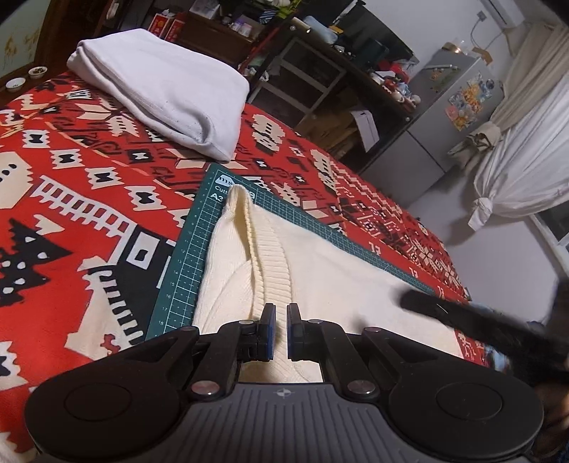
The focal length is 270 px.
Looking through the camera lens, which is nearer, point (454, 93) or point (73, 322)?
point (73, 322)

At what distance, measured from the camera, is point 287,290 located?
0.201 meters

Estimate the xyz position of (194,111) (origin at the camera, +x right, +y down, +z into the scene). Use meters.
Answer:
(-0.102, -0.154, 0.257)

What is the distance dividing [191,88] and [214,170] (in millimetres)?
132

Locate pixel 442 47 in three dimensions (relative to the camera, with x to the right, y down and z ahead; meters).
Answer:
(1.307, -1.661, 1.406)

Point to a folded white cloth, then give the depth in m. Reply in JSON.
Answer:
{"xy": [160, 89], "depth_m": 0.248}

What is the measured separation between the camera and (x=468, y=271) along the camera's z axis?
1.343m

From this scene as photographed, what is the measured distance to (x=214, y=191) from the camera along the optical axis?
0.819ft

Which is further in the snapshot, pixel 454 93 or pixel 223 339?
pixel 454 93

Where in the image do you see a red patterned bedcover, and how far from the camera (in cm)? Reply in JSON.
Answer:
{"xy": [89, 177], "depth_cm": 16.9}

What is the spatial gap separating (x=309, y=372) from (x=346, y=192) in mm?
363

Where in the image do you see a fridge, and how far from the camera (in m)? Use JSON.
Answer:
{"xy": [444, 106], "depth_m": 1.304}

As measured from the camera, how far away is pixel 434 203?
1.759 m

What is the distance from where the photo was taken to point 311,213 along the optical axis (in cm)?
34.7

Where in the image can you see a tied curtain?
(526, 160)

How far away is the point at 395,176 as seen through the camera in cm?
173.4

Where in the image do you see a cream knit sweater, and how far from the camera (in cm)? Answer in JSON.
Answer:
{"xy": [320, 263], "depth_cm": 25.8}

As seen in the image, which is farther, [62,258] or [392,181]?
[392,181]

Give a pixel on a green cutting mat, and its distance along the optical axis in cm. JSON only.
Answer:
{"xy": [192, 242], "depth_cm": 20.1}

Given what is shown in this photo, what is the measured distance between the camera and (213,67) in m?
0.352

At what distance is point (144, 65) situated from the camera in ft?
0.809

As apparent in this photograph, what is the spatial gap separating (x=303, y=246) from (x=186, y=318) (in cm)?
13.5

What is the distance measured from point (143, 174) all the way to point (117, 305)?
0.125 metres
